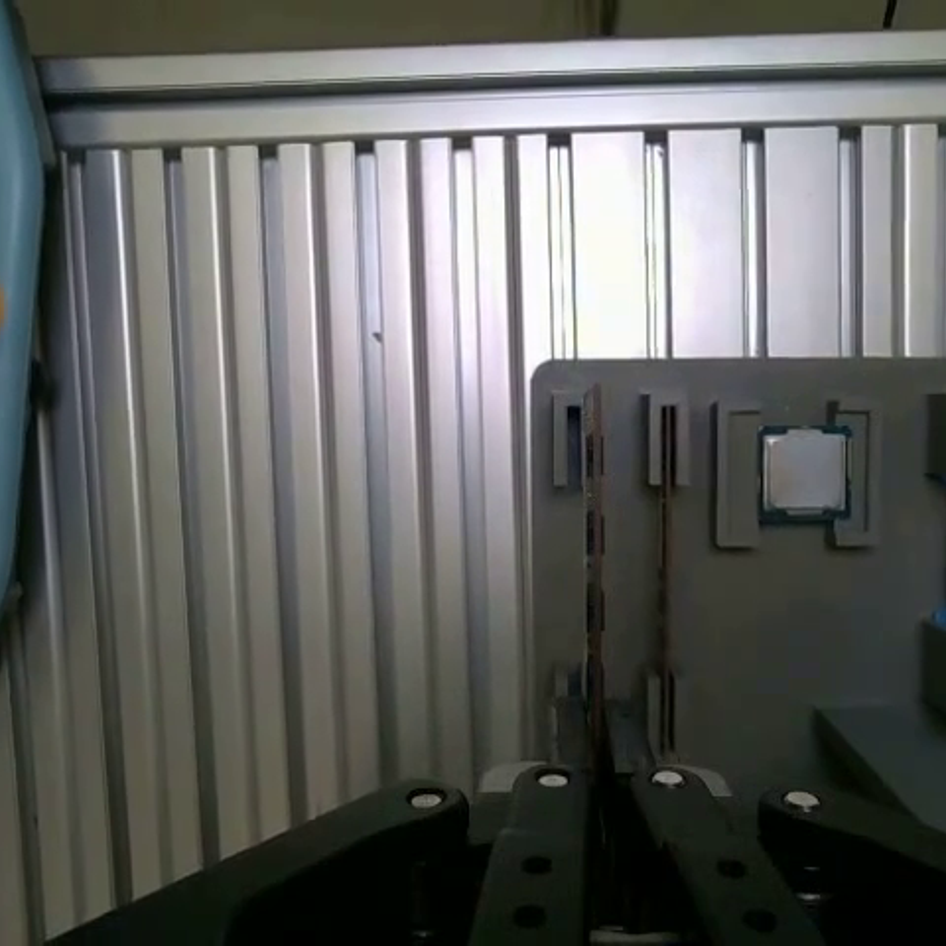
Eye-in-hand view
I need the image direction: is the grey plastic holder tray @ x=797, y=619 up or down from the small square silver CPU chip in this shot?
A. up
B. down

B. down

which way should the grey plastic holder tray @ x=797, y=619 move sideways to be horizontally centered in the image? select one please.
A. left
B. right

A. left

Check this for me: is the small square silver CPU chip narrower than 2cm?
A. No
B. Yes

A. No

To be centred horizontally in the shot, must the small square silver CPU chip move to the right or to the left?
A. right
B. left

B. left

